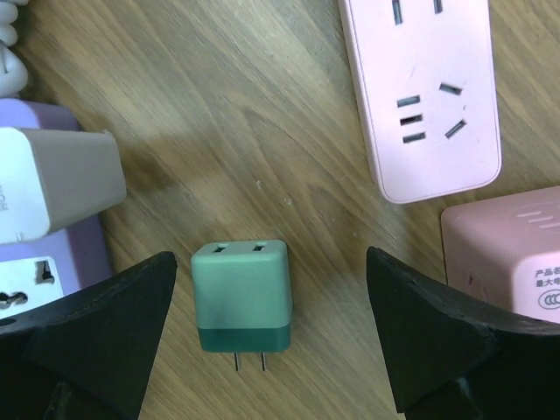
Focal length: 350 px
**Which way does the white charger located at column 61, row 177 need to move relative to the camera to reach the purple power strip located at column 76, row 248, farther or closer?
Options: farther | closer**
farther

**Is the green USB plug located left or right of the gripper in the camera view?
Options: right | left**
left

**Which sideways move, left or right, gets the gripper away from the purple power strip?
Options: right | left**
right

**Which direction in the image should the white charger move to be in line with the gripper? Say right or left.
Options: left | right**
right

**depth check: moving the white charger to the green USB plug, does it go closer to the camera or farther from it?
Options: closer | farther**
farther

**On screen, is the purple power strip positioned down or up compared with the white charger?
Options: up | down**
down

